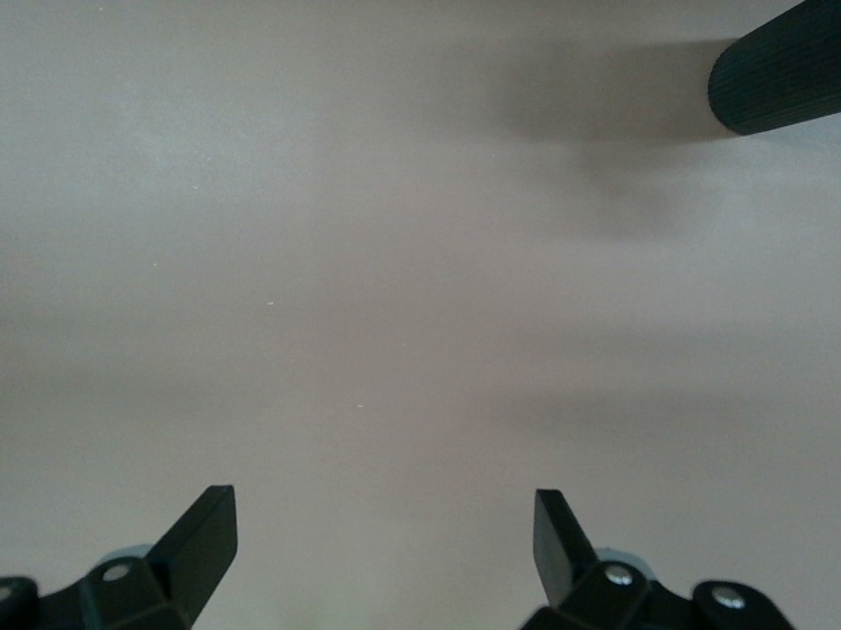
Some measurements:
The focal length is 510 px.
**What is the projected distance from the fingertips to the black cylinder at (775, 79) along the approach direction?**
around 26.0 centimeters

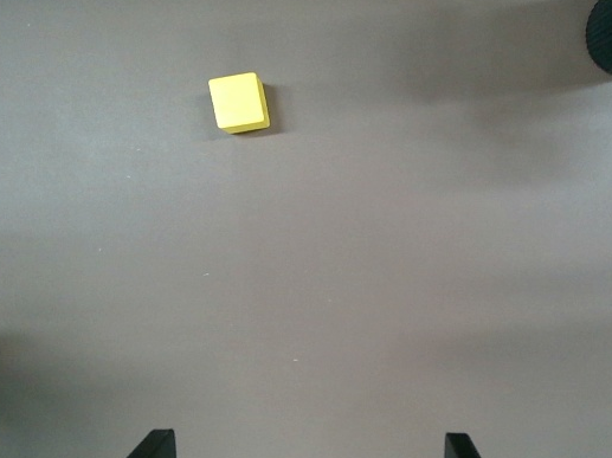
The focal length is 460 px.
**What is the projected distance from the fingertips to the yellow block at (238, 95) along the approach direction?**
around 32.5 centimeters

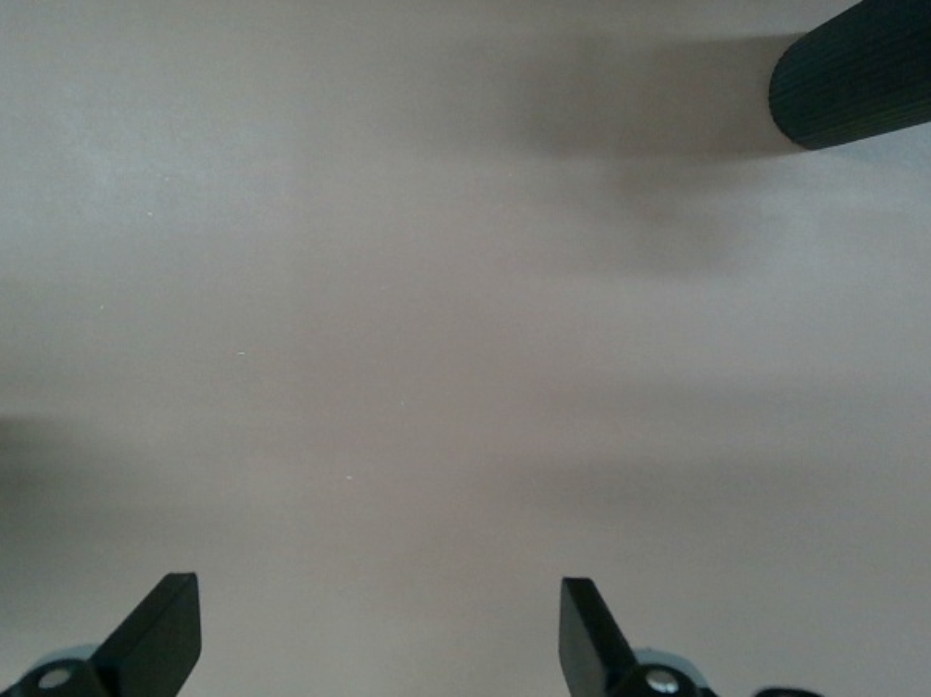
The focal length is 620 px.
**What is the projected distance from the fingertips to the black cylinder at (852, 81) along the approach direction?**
around 25.9 centimeters

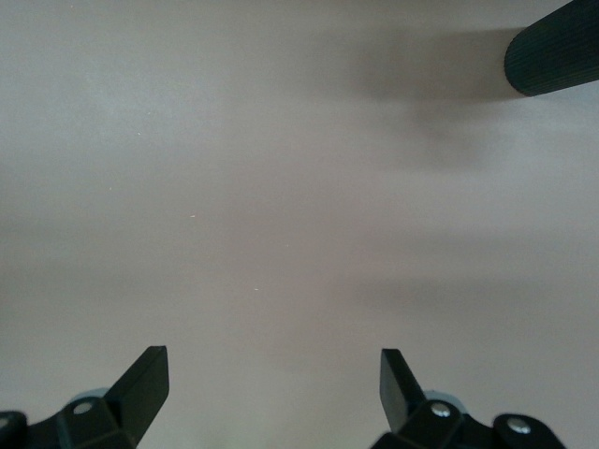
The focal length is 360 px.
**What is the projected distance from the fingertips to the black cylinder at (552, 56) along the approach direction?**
around 25.9 centimeters

